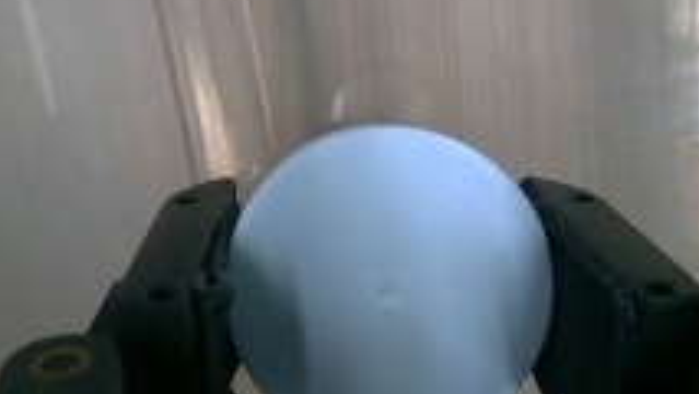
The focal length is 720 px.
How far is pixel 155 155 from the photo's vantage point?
0.15 meters

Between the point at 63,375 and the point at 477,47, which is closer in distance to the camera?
the point at 63,375

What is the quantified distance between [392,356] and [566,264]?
0.073ft

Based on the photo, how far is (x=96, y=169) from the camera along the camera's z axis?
0.15m

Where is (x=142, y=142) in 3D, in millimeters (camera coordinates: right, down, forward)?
(-43, -11, 146)

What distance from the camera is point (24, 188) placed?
0.493 ft

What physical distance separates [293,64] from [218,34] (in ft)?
0.05

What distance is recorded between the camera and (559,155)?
0.475 ft

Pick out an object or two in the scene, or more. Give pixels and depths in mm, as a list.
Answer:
- white bottle (385, 320): 81 mm

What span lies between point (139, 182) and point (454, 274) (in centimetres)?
8.9

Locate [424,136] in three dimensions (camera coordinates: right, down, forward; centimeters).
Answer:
(0.9, -0.7, 8.2)

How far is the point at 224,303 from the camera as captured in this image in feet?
0.26

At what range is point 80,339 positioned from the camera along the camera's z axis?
0.07 meters

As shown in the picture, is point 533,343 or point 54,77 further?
point 54,77

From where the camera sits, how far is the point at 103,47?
14.1 centimetres

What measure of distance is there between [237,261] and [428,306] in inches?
0.89

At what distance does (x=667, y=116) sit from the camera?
5.59 inches
